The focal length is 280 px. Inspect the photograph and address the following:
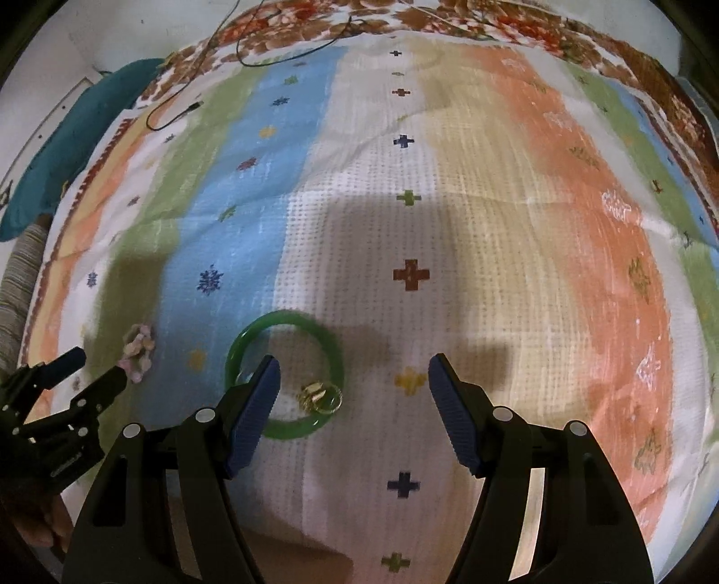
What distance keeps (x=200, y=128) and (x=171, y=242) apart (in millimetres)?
194

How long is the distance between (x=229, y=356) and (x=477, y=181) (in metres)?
0.204

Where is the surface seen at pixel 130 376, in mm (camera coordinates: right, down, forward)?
(-186, 67, 159)

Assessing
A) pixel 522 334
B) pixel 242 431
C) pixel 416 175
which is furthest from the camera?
pixel 416 175

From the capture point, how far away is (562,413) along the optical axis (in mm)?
114

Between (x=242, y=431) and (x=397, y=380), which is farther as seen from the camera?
(x=397, y=380)

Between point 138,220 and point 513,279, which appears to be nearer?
point 513,279

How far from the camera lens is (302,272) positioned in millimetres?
168

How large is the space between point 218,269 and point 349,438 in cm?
14.4

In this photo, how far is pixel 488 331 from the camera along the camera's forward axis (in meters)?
0.138

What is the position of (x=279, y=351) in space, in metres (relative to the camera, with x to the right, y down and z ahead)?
(-0.046, 0.034, 0.154)

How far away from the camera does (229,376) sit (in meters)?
0.151

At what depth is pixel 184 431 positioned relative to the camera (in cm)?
6.3

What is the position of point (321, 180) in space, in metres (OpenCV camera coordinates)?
(-0.028, -0.084, 0.193)

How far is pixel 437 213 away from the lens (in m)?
0.167

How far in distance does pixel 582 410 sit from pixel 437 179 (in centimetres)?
18.0

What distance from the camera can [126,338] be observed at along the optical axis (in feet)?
0.566

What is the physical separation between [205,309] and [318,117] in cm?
21.0

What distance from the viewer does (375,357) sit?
14.3cm

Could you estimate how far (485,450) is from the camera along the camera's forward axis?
2.57 inches

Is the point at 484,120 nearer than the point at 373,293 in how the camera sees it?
No

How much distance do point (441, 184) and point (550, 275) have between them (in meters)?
0.095

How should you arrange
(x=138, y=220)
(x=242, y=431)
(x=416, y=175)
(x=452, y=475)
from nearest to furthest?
1. (x=242, y=431)
2. (x=452, y=475)
3. (x=416, y=175)
4. (x=138, y=220)
